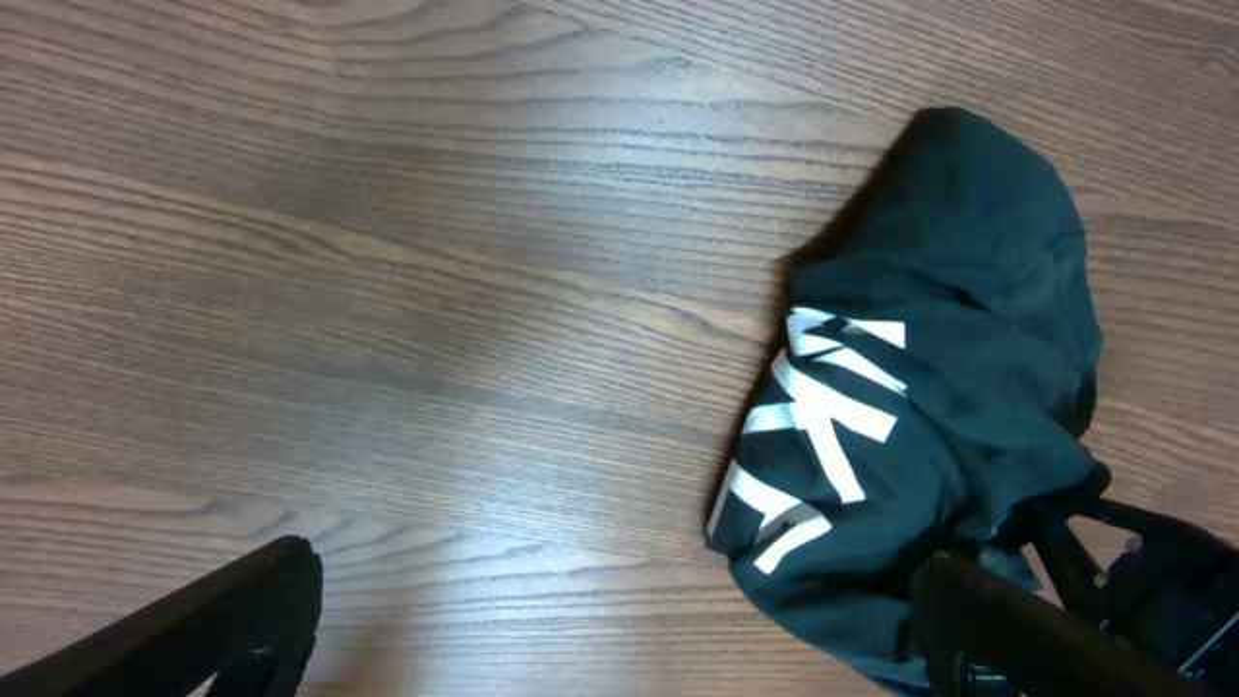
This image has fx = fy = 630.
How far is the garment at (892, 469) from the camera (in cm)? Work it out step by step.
Real size: about 30.7 cm
Edge pixels: (807, 640), (1047, 161)
Size in pixels = sqrt((1047 - 807)^2 + (640 - 161)^2) = 536 px
Depth = focal length * real size / size in pixels = 630 * 30.7 / 536 = 36.1 cm
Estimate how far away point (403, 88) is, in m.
0.298
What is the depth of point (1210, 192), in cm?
38.0
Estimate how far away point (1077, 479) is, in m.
0.354
